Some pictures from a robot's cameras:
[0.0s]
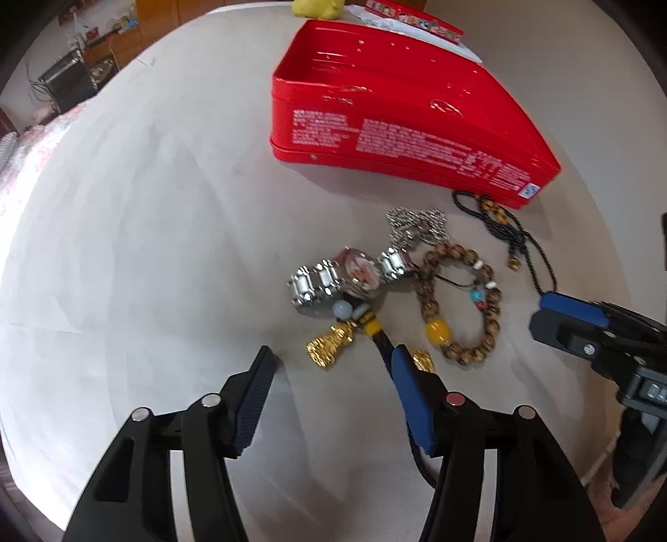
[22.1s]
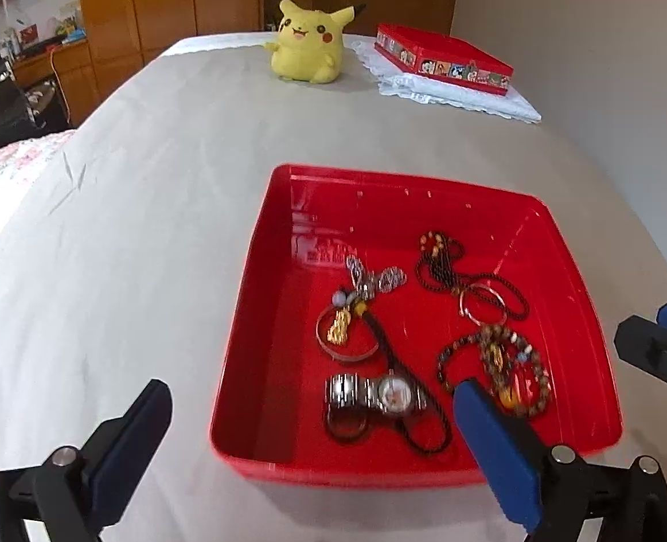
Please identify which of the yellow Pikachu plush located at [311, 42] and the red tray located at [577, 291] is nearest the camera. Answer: The red tray.
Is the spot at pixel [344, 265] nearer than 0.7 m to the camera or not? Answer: Yes.
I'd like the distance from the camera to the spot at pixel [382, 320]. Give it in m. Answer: 0.271 m.
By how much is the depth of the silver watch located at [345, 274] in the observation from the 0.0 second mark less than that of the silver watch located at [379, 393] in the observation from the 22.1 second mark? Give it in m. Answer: 0.083 m.
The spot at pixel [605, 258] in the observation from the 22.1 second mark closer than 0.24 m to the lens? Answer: No.
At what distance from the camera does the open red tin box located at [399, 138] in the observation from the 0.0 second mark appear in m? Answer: 0.146 m.
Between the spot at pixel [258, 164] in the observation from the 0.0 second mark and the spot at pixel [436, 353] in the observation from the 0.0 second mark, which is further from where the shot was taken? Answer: The spot at pixel [258, 164] in the observation from the 0.0 second mark.
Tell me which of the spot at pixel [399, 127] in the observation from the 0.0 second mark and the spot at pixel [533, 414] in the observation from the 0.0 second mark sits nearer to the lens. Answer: The spot at pixel [533, 414] in the observation from the 0.0 second mark.
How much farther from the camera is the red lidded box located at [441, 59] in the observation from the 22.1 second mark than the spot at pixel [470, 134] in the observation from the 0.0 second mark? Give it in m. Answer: 0.425 m.
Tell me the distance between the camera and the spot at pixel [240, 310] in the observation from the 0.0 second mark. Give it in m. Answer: 0.128 m.
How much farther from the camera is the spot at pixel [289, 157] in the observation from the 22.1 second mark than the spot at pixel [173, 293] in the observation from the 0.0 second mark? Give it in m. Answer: 0.278 m.
